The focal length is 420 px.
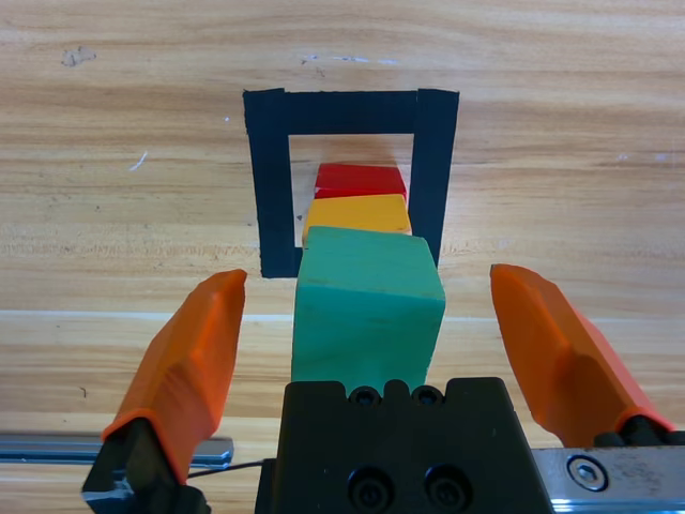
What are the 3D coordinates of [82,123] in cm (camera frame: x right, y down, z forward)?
(-13.0, -6.9, 21.0)

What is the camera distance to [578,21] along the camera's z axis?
0.601ft

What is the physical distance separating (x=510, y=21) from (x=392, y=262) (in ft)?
0.446

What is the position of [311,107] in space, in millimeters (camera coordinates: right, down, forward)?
(-14, -74, 203)

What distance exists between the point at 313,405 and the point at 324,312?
0.040m

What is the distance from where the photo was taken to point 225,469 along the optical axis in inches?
13.09

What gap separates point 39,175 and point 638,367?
0.380 m

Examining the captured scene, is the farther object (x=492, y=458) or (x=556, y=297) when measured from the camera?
(x=556, y=297)

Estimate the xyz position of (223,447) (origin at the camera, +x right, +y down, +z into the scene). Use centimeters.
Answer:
(-8.8, 13.9, 31.2)

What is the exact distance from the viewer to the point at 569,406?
0.325 ft

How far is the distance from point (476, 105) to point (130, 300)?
227 millimetres

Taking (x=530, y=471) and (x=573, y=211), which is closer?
(x=530, y=471)

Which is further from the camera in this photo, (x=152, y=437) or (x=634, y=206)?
(x=634, y=206)

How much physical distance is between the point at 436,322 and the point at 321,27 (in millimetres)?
145

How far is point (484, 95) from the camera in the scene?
0.652 feet

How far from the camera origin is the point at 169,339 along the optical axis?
0.326 ft

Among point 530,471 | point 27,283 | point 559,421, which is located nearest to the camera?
point 530,471

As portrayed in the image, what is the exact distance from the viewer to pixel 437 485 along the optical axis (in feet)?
0.215

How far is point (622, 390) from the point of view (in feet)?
0.278

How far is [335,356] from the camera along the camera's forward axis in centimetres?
12.1

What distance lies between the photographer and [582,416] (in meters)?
0.095

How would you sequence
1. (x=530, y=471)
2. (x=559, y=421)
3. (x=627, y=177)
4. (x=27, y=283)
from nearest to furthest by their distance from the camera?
(x=530, y=471) → (x=559, y=421) → (x=627, y=177) → (x=27, y=283)

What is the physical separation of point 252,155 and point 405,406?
6.70 inches
